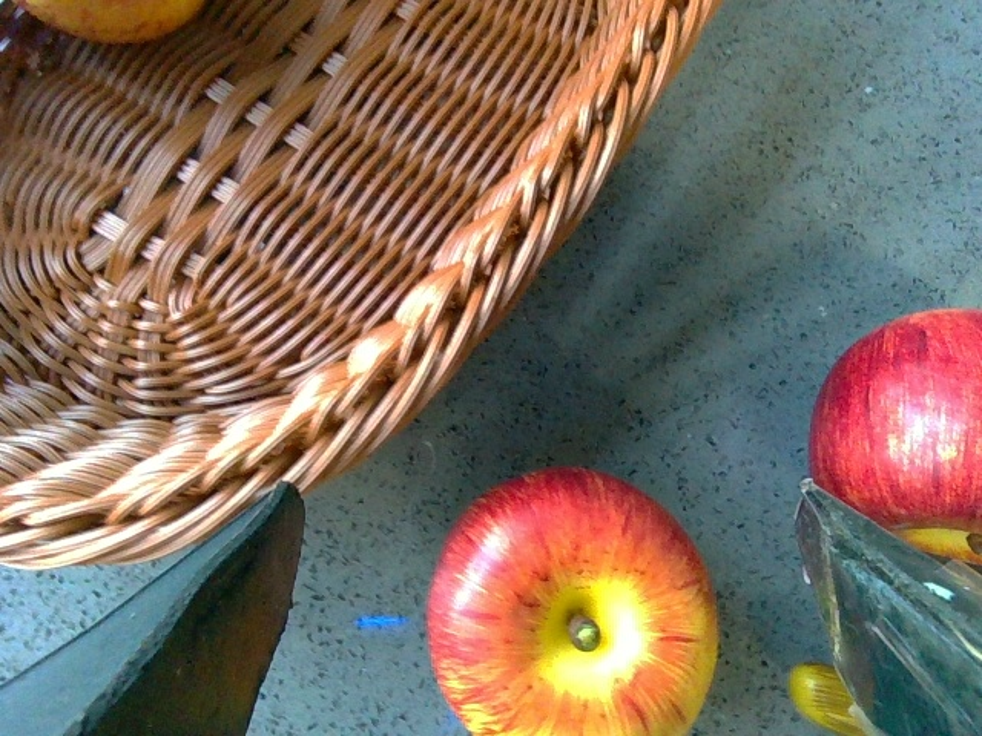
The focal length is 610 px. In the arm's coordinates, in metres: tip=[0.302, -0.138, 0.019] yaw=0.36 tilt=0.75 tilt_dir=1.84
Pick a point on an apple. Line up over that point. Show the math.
Apple: at (571, 609)
Spot straight below the gripper: (507, 506)
Error right in the picture ~ 0.014 m
Error up in the picture ~ -0.022 m
Picture right, in the arm's axes = (cos(yaw), sin(yaw)) = (cos(0.36), sin(0.36)) = (0.936, 0.352)
Picture up, in the arm's axes = (-sin(yaw), cos(yaw)) = (-0.352, 0.936)
Move = error right * picture right + error up * picture up = 0.014 * (0.936, 0.352) + (-0.022) * (-0.352, 0.936) = (0.021, -0.016) m
Target = tip + move = (0.302, -0.138) + (0.021, -0.016) = (0.323, -0.154) m
Length of the move = sqrt(0.021**2 + (-0.016)**2) = 0.026 m
Lined up before the move (within 0.02 m)? 0.026 >= 0.02, so no
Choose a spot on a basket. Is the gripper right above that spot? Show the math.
Basket: at (278, 207)
Spot straight below the gripper: (507, 506)
Error right in the picture ~ -0.073 m
Error up in the picture ~ 0.097 m
Picture right, in the arm's axes = (cos(yaw), sin(yaw)) = (cos(0.36), sin(0.36)) = (0.936, 0.352)
Picture up, in the arm's axes = (-sin(yaw), cos(yaw)) = (-0.352, 0.936)
Move = error right * picture right + error up * picture up = -0.073 * (0.936, 0.352) + 0.097 * (-0.352, 0.936) = (-0.102, 0.065) m
Target = tip + move = (0.302, -0.138) + (-0.102, 0.065) = (0.200, -0.073) m
Length of the move = sqrt((-0.102)**2 + 0.065**2) = 0.121 m
Lined up (within 0.02 m)? 0.121 >= 0.02, so no
